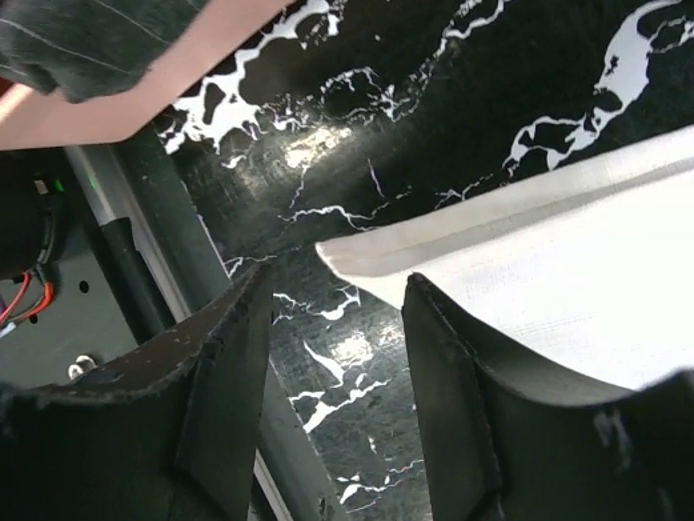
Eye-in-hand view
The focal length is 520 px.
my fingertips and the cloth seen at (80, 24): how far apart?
9 centimetres.
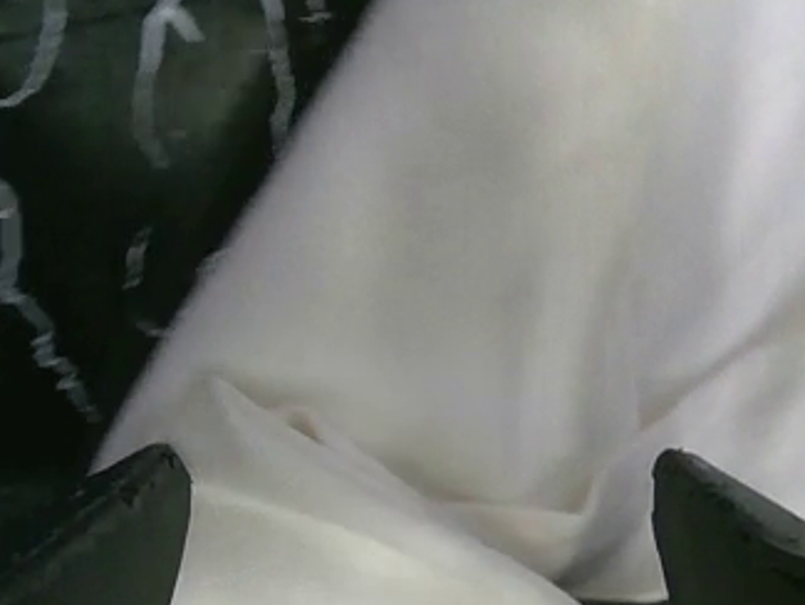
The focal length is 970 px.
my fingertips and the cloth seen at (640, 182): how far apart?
9 centimetres.
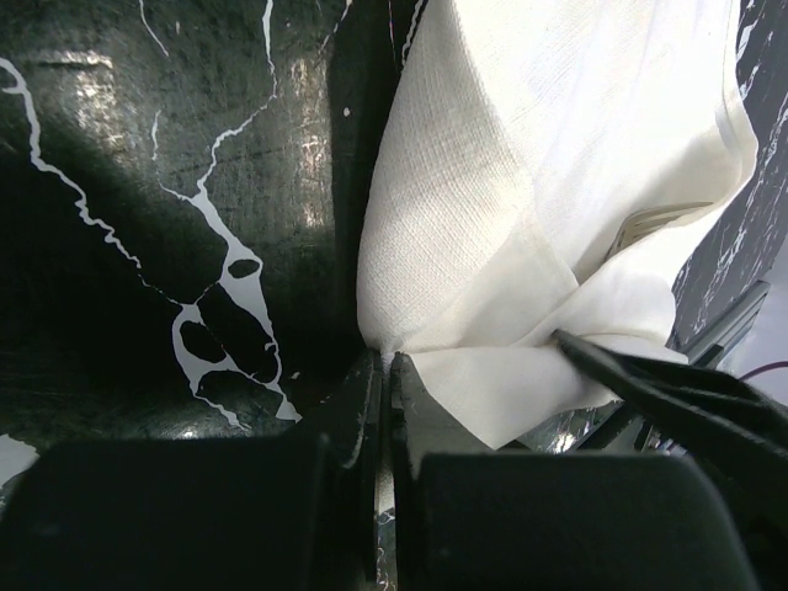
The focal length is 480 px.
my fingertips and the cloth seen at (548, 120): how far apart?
10 centimetres.
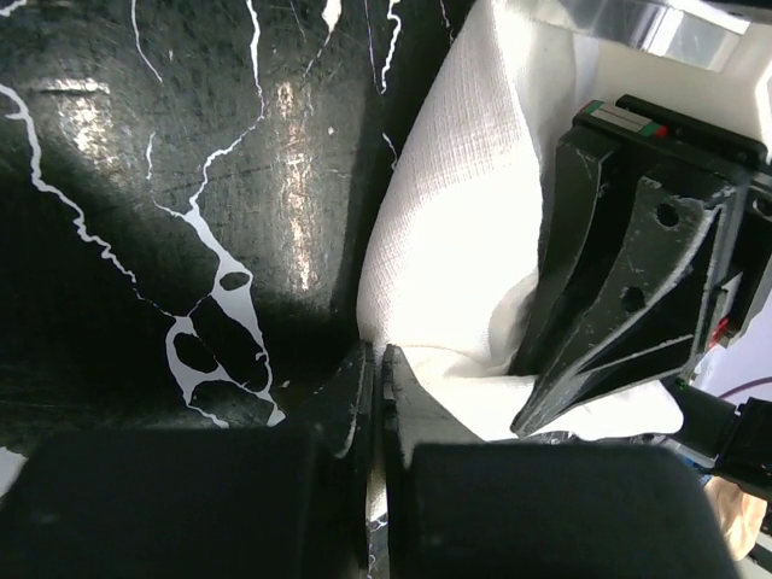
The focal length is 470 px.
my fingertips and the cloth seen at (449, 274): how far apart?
3 centimetres.
